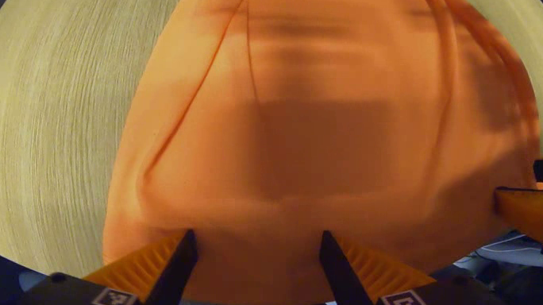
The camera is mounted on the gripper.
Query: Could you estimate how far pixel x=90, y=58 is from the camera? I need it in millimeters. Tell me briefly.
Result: Pixel x=90, y=58 appears at a camera distance of 152 mm.
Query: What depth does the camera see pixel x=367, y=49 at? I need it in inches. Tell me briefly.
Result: Measured from the camera, pixel x=367, y=49 is 6.8 in away.
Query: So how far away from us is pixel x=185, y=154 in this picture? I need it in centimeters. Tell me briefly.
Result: From the lens, pixel x=185, y=154 is about 15.4 cm away.
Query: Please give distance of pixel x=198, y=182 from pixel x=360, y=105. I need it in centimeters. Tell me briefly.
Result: A straight line from pixel x=198, y=182 to pixel x=360, y=105 would be 12.3 cm long.
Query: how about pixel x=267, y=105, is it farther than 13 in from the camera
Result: no
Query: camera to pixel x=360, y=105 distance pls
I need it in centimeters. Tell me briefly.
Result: From where the picture was taken, pixel x=360, y=105 is about 16.8 cm away.
